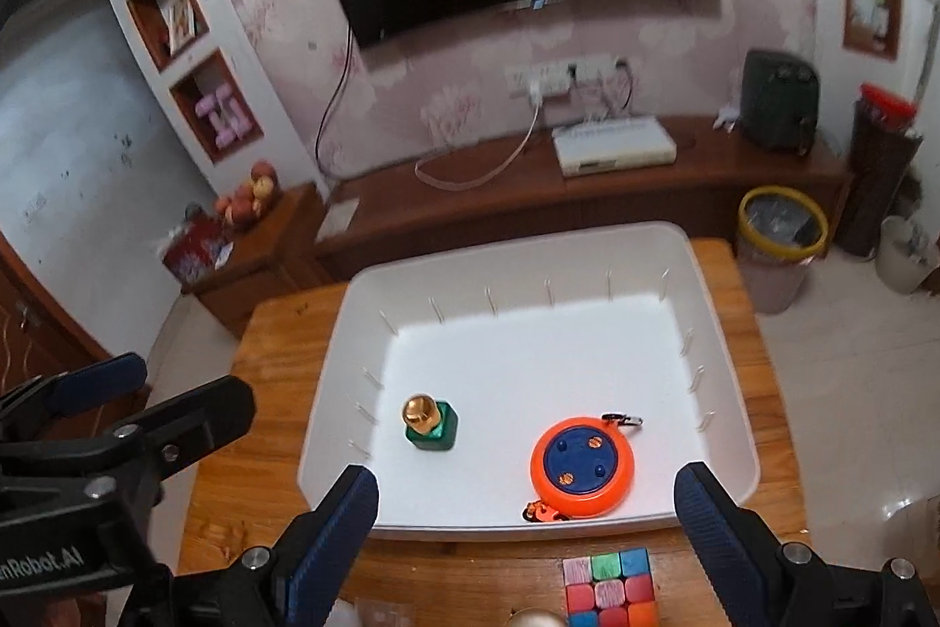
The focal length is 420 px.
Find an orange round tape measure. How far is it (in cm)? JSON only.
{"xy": [582, 461], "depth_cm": 29.0}
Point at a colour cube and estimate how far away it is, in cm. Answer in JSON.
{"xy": [609, 588], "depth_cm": 22.1}
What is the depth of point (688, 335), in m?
0.334
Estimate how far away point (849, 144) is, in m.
1.017
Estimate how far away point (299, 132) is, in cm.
115.2
